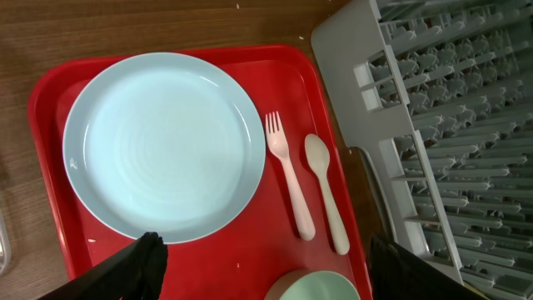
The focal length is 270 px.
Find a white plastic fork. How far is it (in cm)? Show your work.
Position in the image: (276, 140)
Opposite edges: (268, 114), (308, 240)
Size in the image = sqrt((308 - 268)**2 + (240 - 114)**2) = 132 px
Real size ~ 15.6 cm
Depth = focal length * real size / size in the image = 270 * 15.6 / 132 = 31.9 cm
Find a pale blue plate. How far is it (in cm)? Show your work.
Position in the image: (163, 137)
Opposite edges: (64, 132), (263, 161)
Size in the image = sqrt((263 - 64)**2 + (161 - 132)**2) = 201 px
Real size ~ 18.4 cm
Depth = focal length * real size / size in the image = 270 * 18.4 / 201 = 24.7 cm
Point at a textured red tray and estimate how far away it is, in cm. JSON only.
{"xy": [226, 266], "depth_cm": 28.7}
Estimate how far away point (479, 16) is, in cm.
42.0
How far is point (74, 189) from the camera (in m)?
0.224
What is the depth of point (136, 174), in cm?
26.0
